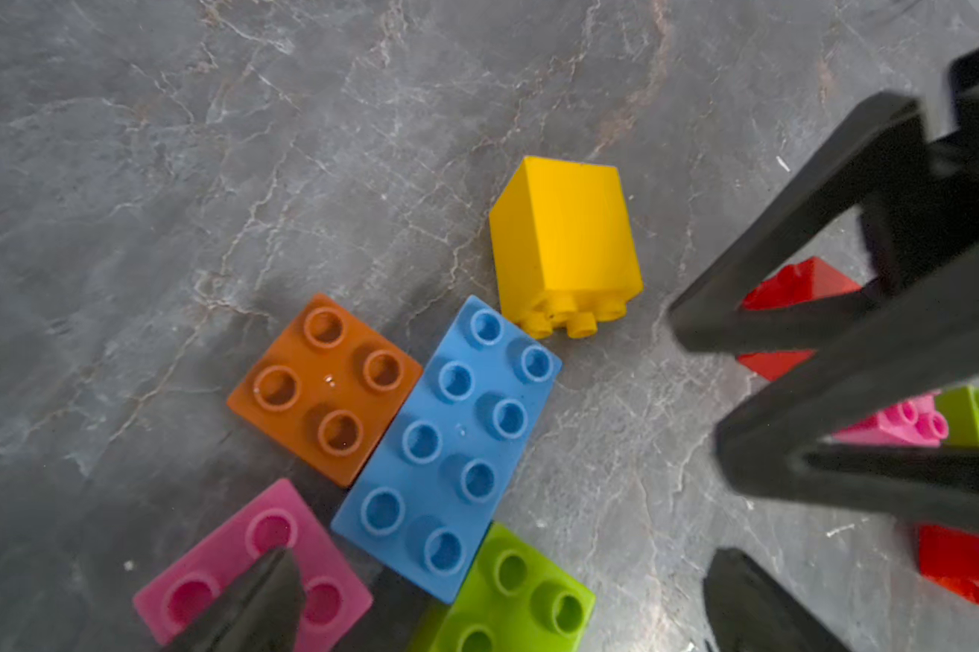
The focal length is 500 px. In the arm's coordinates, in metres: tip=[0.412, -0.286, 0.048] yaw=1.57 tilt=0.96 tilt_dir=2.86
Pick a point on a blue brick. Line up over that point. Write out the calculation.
Blue brick: at (451, 446)
Where the gripper would land: (470, 586)
Offset right in the image ≈ -0.006 m
Offset up in the image ≈ 0.029 m
Image right, in the arm's axes = (cos(yaw), sin(yaw)) = (cos(1.57), sin(1.57)) = (0.001, 1.000)
Image up, in the arm's axes = (-sin(yaw), cos(yaw)) = (-1.000, 0.001)
Move = offset right × image right + offset up × image up = -0.006 × (0.001, 1.000) + 0.029 × (-1.000, 0.001) = (-0.029, -0.006) m
Goal = tip + move = (0.412, -0.286) + (-0.029, -0.006) = (0.383, -0.292) m
Distance to move = √((-0.029)² + (-0.006)²) = 0.030 m
Lined up to begin with (within 0.02 m)? 0.030 ≥ 0.02, so no
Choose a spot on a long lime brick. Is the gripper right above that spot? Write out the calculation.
Long lime brick: at (489, 646)
Where the gripper would land: (470, 586)
Offset right in the image ≈ 0.004 m
Offset up in the image ≈ -0.011 m
Image right, in the arm's axes = (cos(yaw), sin(yaw)) = (cos(1.57), sin(1.57)) = (0.001, 1.000)
Image up, in the arm's axes = (-sin(yaw), cos(yaw)) = (-1.000, 0.001)
Move = offset right × image right + offset up × image up = 0.004 × (0.001, 1.000) + (-0.011) × (-1.000, 0.001) = (0.011, 0.004) m
Goal = tip + move = (0.412, -0.286) + (0.011, 0.004) = (0.423, -0.282) m
Distance to move = √(0.011² + 0.004²) = 0.012 m
Lined up (within 0.02 m)? 0.012 < 0.02, so yes
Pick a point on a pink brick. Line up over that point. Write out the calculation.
Pink brick: at (264, 529)
Where the gripper would land: (470, 586)
Offset right in the image ≈ -0.044 m
Offset up in the image ≈ 0.011 m
Image right, in the arm's axes = (cos(yaw), sin(yaw)) = (cos(1.57), sin(1.57)) = (0.001, 1.000)
Image up, in the arm's axes = (-sin(yaw), cos(yaw)) = (-1.000, 0.001)
Move = offset right × image right + offset up × image up = -0.044 × (0.001, 1.000) + 0.011 × (-1.000, 0.001) = (-0.011, -0.044) m
Goal = tip + move = (0.412, -0.286) + (-0.011, -0.044) = (0.401, -0.330) m
Distance to move = √((-0.011)² + (-0.044)²) = 0.045 m
Lined up to begin with (within 0.02 m)? 0.045 ≥ 0.02, so no
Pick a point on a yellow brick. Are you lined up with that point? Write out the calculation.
Yellow brick: at (565, 236)
Where the gripper would land: (470, 586)
Offset right in the image ≈ 0.020 m
Offset up in the image ≈ 0.081 m
Image right, in the arm's axes = (cos(yaw), sin(yaw)) = (cos(1.57), sin(1.57)) = (0.001, 1.000)
Image up, in the arm's axes = (-sin(yaw), cos(yaw)) = (-1.000, 0.001)
Move = offset right × image right + offset up × image up = 0.020 × (0.001, 1.000) + 0.081 × (-1.000, 0.001) = (-0.081, 0.020) m
Goal = tip + move = (0.412, -0.286) + (-0.081, 0.020) = (0.331, -0.266) m
Distance to move = √((-0.081)² + 0.020²) = 0.083 m
Lined up (within 0.02 m)? 0.083 ≥ 0.02, so no
